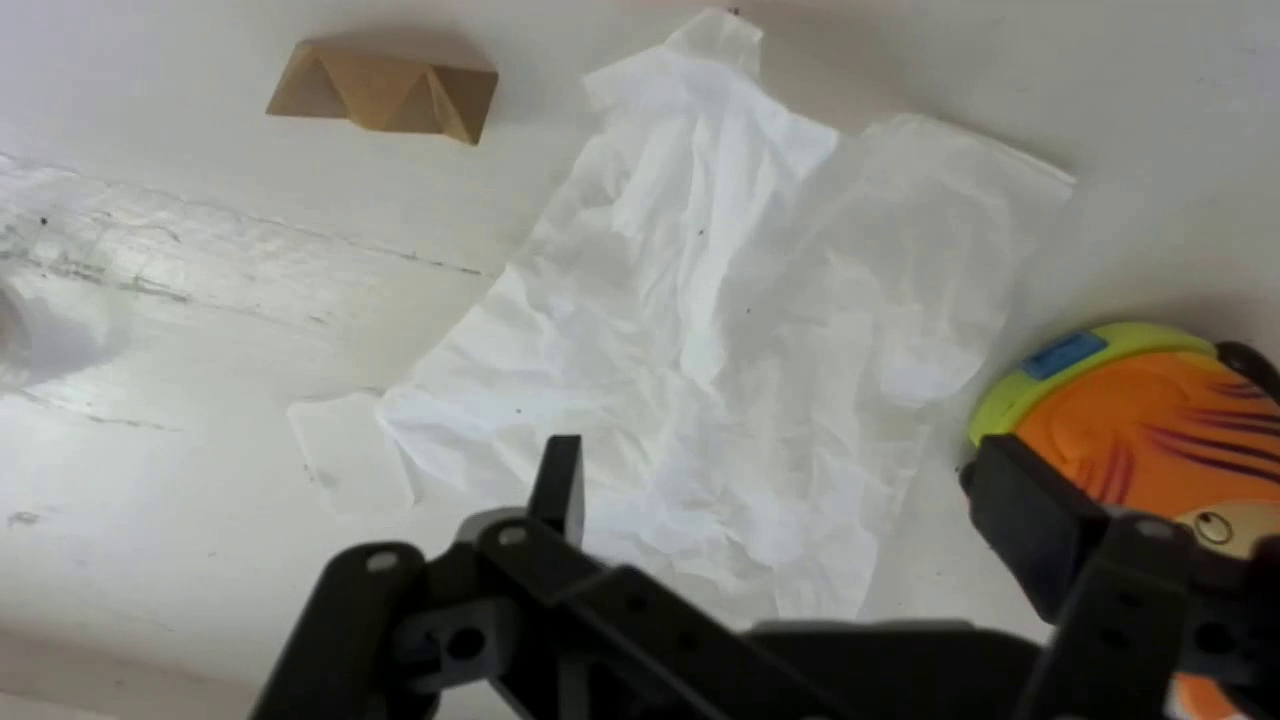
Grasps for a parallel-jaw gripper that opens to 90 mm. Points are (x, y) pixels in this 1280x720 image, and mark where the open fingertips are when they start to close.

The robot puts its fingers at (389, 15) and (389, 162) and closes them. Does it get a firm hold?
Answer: Yes

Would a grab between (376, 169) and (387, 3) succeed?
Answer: Yes

